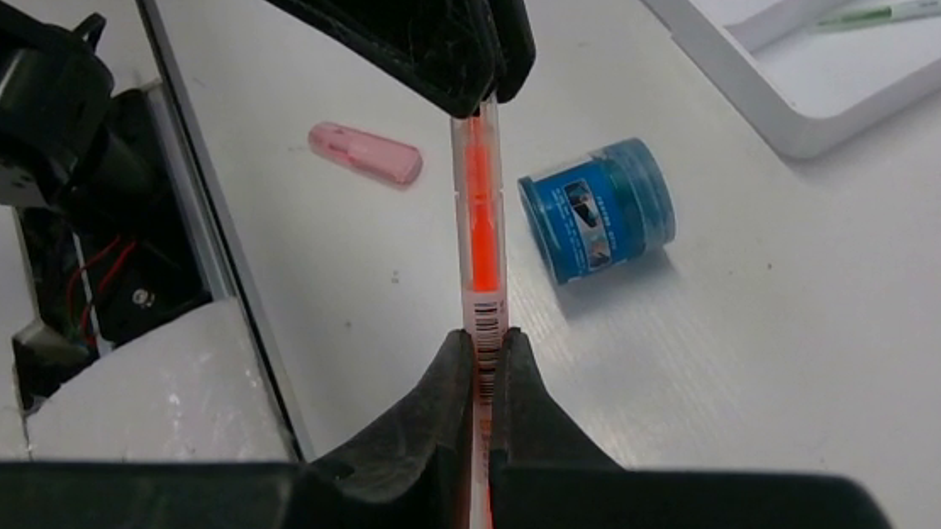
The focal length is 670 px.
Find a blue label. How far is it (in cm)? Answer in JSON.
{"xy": [585, 216], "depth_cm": 34.6}
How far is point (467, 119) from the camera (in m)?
0.128
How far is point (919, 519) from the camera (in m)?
0.318
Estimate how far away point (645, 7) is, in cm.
47.8
